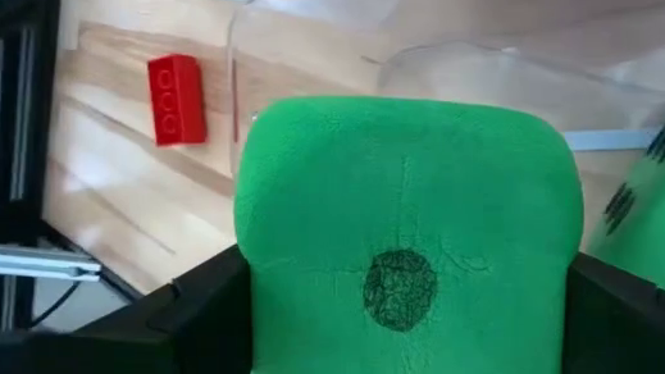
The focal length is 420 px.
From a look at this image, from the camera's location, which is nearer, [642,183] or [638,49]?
[642,183]

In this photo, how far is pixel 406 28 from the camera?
0.759ft

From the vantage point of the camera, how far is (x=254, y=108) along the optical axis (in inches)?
11.69

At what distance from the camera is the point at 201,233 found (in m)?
0.34

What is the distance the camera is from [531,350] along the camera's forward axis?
83 mm

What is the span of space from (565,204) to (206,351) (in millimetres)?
72

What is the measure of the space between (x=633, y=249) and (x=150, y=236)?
361mm

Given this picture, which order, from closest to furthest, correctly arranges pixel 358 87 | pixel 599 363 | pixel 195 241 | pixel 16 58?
pixel 599 363 < pixel 358 87 < pixel 195 241 < pixel 16 58

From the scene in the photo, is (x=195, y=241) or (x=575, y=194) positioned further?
(x=195, y=241)

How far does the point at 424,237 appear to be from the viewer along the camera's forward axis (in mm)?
83

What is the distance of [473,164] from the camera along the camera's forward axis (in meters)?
0.08

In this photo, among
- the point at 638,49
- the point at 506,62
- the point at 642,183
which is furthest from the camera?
the point at 506,62

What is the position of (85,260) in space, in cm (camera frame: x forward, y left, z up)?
(42.4, 24.1, -7.2)

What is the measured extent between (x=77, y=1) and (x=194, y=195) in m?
0.22

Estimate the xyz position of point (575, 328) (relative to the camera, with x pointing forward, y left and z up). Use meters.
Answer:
(0.080, -0.049, -0.028)

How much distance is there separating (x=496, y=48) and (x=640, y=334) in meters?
0.18

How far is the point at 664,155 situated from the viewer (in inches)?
5.04

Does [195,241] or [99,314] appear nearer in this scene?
[195,241]

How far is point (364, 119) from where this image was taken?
8.2cm

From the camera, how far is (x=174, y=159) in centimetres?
34.8

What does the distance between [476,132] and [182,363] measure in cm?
6.5

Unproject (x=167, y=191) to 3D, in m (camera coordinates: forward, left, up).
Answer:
(0.359, 0.138, -0.004)

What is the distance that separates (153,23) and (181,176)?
12.4cm
